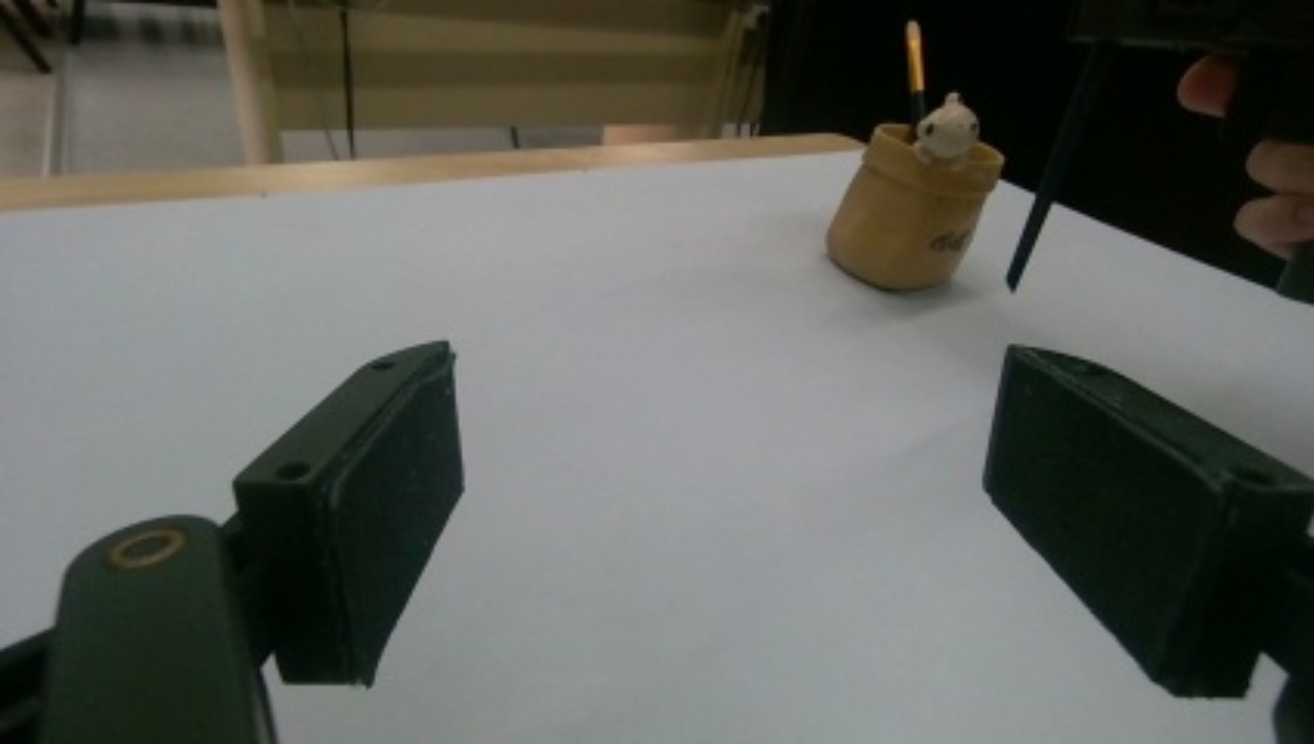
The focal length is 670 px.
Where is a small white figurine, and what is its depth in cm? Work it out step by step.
Pixel: (946, 131)
Edge pixels: (928, 116), (965, 153)
Span in pixels = √((965 - 928)² + (153 - 116)²) = 52 px
Physical span ≈ 2.7 cm
Depth = focal length · physical span / span in pixels = 670 · 2.7 / 52 = 34.8 cm
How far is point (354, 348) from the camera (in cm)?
26.1
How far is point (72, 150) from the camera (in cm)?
190.1
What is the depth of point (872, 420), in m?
0.28
